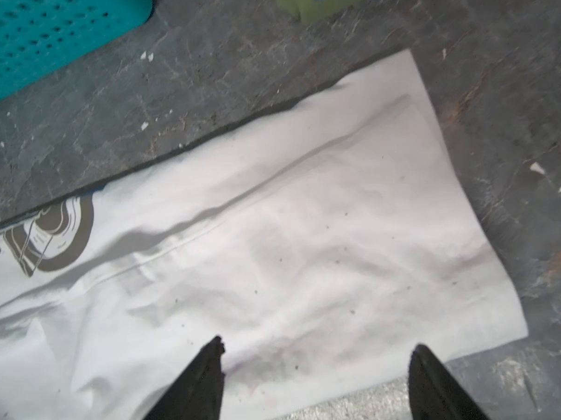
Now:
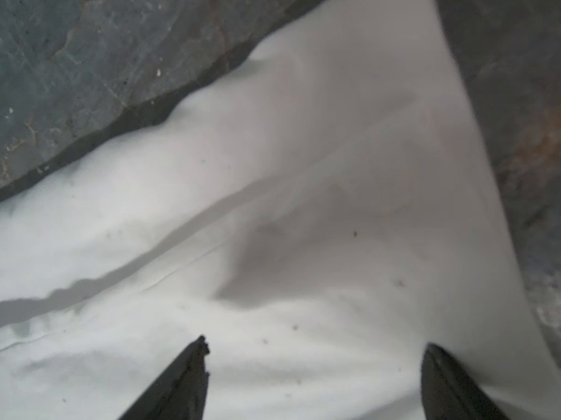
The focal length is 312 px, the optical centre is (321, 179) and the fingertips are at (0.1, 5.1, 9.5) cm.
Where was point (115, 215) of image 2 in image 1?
[244, 162]
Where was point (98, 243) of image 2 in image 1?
[229, 180]
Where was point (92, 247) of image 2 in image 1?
[223, 184]
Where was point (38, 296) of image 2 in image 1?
[160, 229]
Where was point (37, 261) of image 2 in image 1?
[174, 199]
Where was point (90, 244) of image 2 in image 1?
[222, 182]
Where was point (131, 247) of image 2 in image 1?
[254, 179]
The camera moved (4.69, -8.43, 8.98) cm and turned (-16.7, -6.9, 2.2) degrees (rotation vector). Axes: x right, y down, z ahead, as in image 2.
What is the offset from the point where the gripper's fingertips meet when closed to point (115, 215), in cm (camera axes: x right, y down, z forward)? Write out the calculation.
Match in image 1: (244, 162)
Lens distortion: small
With the camera's turn undone = (244, 162) rotated by (16.7, 6.9, -2.2) degrees = (277, 70)
Parallax in x = 277 − 115 = 162 px
Pixels from centre = 277 − 321 = -44 px
Depth = (focal length × move right − pixels from centre × move ahead) / parallax = (312 × 4.69 − (-44) × 8.98) / 162 = (1463.28 − (-395.12)) / 162 = 1858.4 / 162 = 11.5 cm
Right of the camera = (x − centre x) × depth / focal length = (115 − 321) × 11.5 / 312 = -7.6 cm
Down from the camera = (y − centre y) × depth / focal length = (215 − 179) × 11.5 / 312 = 1.3 cm
Offset = (right, down, depth) − fingertips = (-7.6, 1.3, 11.5) − (0.1, 5.1, 9.5) = (-7.7, -3.8, 2.0) cm
Would closing now pinch that exact spot? no
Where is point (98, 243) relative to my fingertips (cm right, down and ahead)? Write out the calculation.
Match in image 1: (229, 180)
Lens distortion: small
With the camera's turn undone = (229, 180) rotated by (16.7, 6.9, -2.2) degrees = (264, 91)
Parallax in x = 264 − 98 = 166 px
Pixels from centre = 264 − 321 = -57 px
Depth = (focal length × move right − pixels from centre × move ahead) / parallax = (312 × 4.69 − (-57) × 8.98) / 166 = (1463.28 − (-511.86)) / 166 = 1975.14 / 166 = 11.9 cm
Right of the camera = (x − centre x) × depth / focal length = (98 − 321) × 11.9 / 312 = -8.5 cm
Down from the camera = (y − centre y) × depth / focal length = (243 − 179) × 11.9 / 312 = 2.4 cm
Offset = (right, down, depth) − fingertips = (-8.5, 2.4, 11.9) − (0.1, 5.1, 9.5) = (-8.6, -2.7, 2.4) cm
Would closing now pinch that exact spot? no
